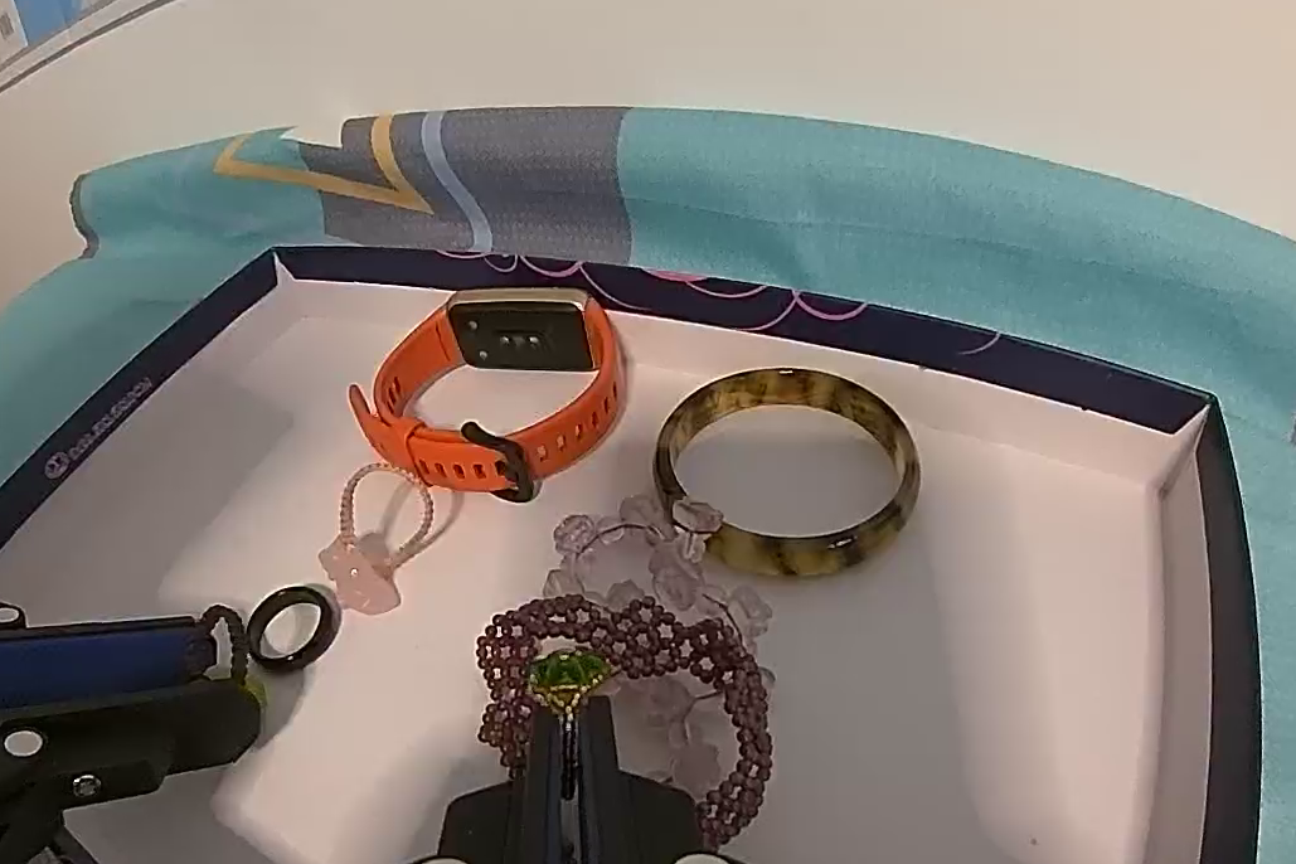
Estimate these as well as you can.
Within the frame, could more equal-width items be lined up side by side to the right of the pale pink charm at (363, 583) than to its left?

yes

Suppose a robot must pull the pale pink charm at (363, 583), not push it, so it ends up further off-centre in the image. Which side of the pale pink charm at (363, 583) should the gripper hold, right or left?

left

